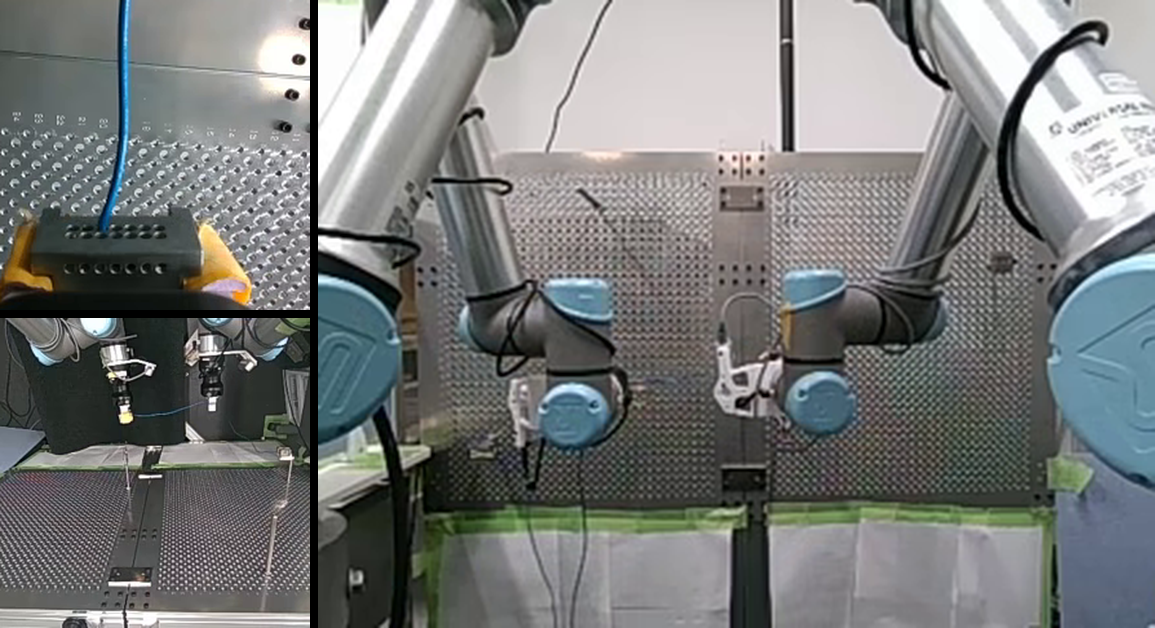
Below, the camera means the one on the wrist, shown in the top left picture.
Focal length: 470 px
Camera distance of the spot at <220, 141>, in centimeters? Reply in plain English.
The z-distance from the camera to the spot at <220, 141> is 45 cm.
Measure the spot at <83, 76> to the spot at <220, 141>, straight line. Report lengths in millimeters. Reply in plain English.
A string stretched from the spot at <83, 76> to the spot at <220, 141> would measure 141 mm.
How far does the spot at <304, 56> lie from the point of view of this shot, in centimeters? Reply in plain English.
From the viewpoint of this photo, the spot at <304, 56> is 44 cm away.
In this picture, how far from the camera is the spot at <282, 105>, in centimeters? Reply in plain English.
The depth of the spot at <282, 105> is 45 cm.
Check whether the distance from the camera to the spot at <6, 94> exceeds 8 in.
yes
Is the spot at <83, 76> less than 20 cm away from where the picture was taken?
no
